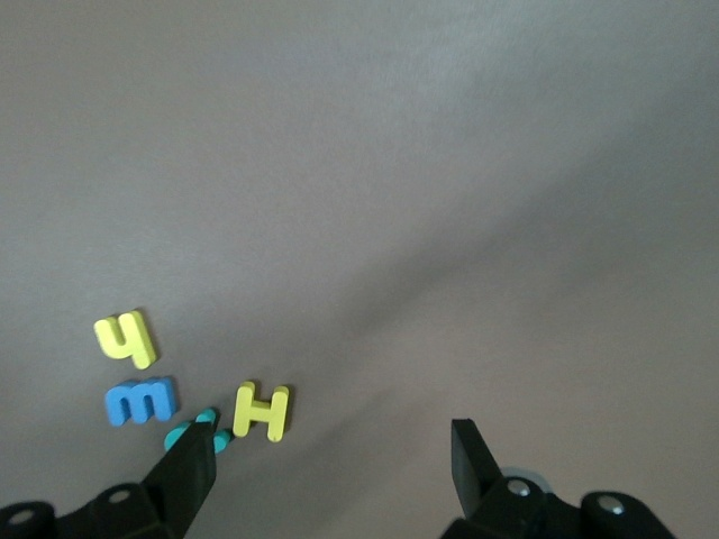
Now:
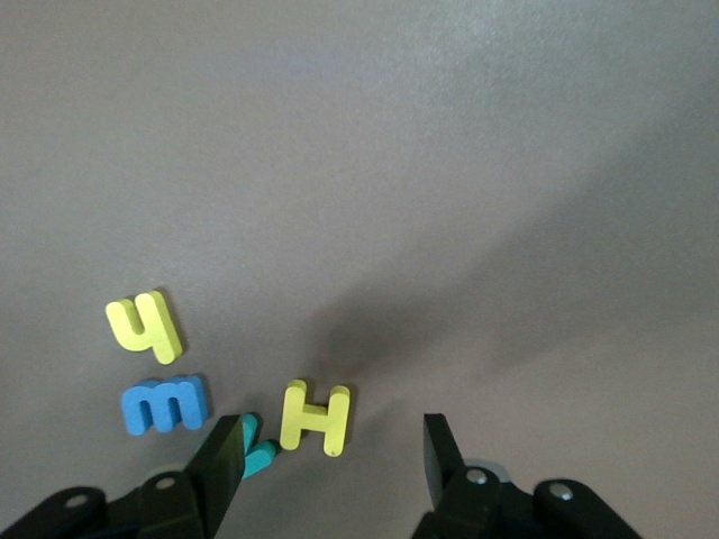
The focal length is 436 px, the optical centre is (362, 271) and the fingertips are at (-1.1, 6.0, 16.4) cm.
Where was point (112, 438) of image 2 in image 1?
[97, 428]
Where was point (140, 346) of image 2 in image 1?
[122, 355]
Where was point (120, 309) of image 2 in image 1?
[106, 325]
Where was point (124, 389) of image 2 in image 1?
[107, 388]
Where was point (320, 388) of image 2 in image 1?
[266, 388]
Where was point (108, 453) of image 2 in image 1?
[92, 441]
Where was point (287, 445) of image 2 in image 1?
[238, 433]
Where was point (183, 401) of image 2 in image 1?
[156, 398]
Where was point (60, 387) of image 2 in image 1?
[53, 388]
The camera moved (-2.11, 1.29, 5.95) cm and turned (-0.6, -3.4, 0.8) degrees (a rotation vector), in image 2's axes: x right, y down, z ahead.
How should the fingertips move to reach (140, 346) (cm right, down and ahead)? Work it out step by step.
In image 1: (122, 355)
Lens distortion: small
Corrected for the turn = (122, 355) rotated by (0.6, 3.4, -0.8) degrees = (156, 351)
Disparity in x = 156 - 140 = 16 px
Pixels from centre = 156 - 362 = -206 px
Depth = (focal length × move right - pixels from centre × move ahead) / disparity = (436 × (-2.11) - (-206) × 5.95) / 16 = (-919.96 - (-1225.7)) / 16 = 305.74 / 16 = 19.1 cm
Right of the camera = (x - centre x) × depth / focal length = (140 - 362) × 19.1 / 436 = -9.7 cm
Down from the camera = (y - centre y) × depth / focal length = (346 - 271) × 19.1 / 436 = 3.3 cm
From the fingertips = (right, down, depth) - fingertips = (-9.7, 3.3, 19.1) - (-1.1, 6.0, 16.4) = (-8.6, -2.7, 2.7) cm
Between the fingers? no
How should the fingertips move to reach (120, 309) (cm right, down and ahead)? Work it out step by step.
In image 1: (106, 325)
Lens distortion: small
Corrected for the turn = (106, 325) rotated by (0.6, 3.4, -0.8) degrees = (141, 322)
Disparity in x = 141 - 120 = 21 px
Pixels from centre = 141 - 362 = -221 px
Depth = (focal length × move right - pixels from centre × move ahead) / disparity = (436 × (-2.11) - (-221) × 5.95) / 21 = (-919.96 - (-1314.95)) / 21 = 394.99 / 21 = 18.8 cm
Right of the camera = (x - centre x) × depth / focal length = (120 - 362) × 18.8 / 436 = -10.4 cm
Down from the camera = (y - centre y) × depth / focal length = (309 - 271) × 18.8 / 436 = 1.6 cm
From the fingertips = (right, down, depth) - fingertips = (-10.4, 1.6, 18.8) - (-1.1, 6.0, 16.4) = (-9.3, -4.4, 2.4) cm
Between the fingers? no
